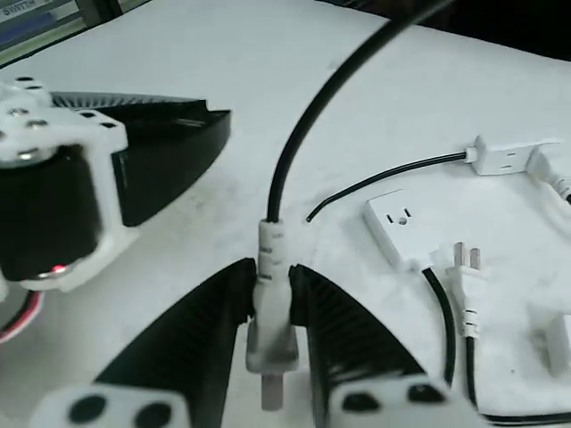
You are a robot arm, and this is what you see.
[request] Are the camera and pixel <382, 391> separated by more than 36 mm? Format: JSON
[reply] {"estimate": true}
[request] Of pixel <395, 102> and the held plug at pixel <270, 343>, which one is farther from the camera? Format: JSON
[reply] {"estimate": "pixel <395, 102>"}
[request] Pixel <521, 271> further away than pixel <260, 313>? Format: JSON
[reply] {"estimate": true}
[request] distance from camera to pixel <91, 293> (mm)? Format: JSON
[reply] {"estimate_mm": 267}
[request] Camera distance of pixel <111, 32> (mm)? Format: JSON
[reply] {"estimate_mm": 531}
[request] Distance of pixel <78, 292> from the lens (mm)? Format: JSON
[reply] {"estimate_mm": 269}
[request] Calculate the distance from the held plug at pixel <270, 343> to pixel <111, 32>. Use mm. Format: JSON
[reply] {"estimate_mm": 543}
